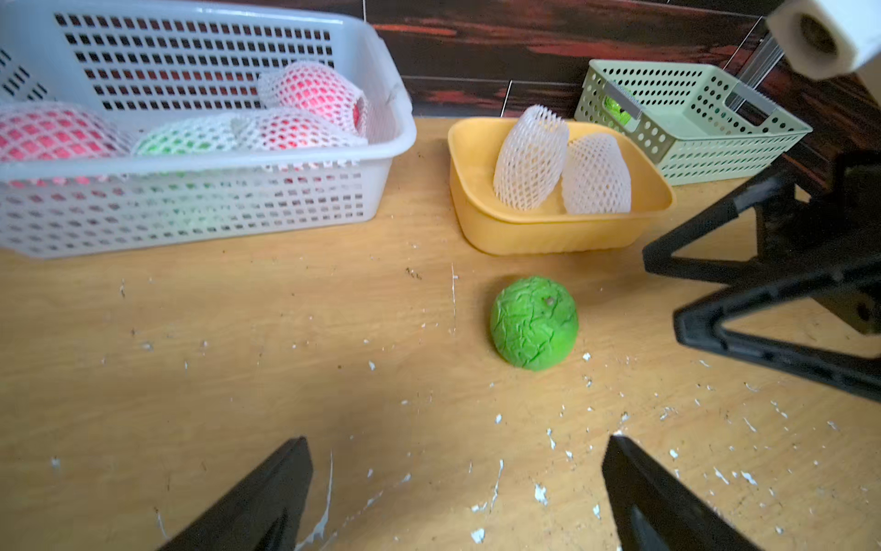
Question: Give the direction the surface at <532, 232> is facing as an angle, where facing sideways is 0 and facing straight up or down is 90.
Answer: around 7°

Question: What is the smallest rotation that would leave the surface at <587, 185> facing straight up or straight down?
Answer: around 45°

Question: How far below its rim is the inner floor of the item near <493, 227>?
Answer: around 5.7 centimeters

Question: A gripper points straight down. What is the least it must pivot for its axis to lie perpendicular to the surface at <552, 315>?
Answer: around 10°

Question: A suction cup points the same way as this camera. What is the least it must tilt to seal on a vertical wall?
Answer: around 53°

